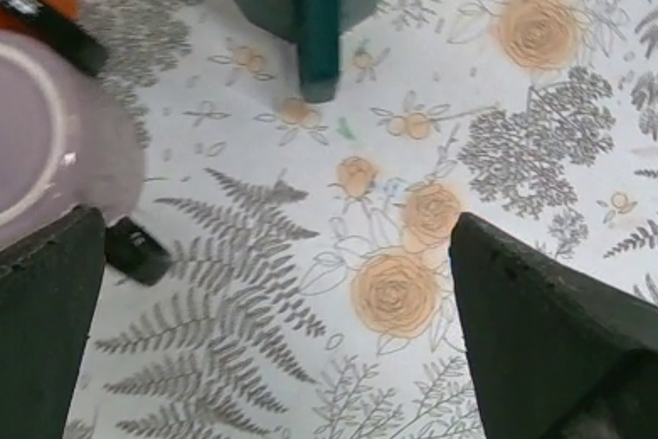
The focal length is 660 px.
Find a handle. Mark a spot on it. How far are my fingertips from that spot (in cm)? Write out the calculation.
Where the fingertips would meet: at (273, 229), depth ~ 14.9 cm
Handle: at (318, 7), depth ~ 25.2 cm
Ahead = object depth - fingertip depth = 25.2 - 14.9 = 10.3 cm
Right of the fingertips ~ 1.6 cm
Down from the fingertips ~ -7.2 cm
Total distance = sqrt(ahead**2 + right**2 + down**2) = sqrt(10.3**2 + 1.6**2 + (-7.2)**2) = 12.7 cm
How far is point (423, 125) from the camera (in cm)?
31.8
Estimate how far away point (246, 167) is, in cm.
31.6
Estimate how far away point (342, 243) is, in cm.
30.9
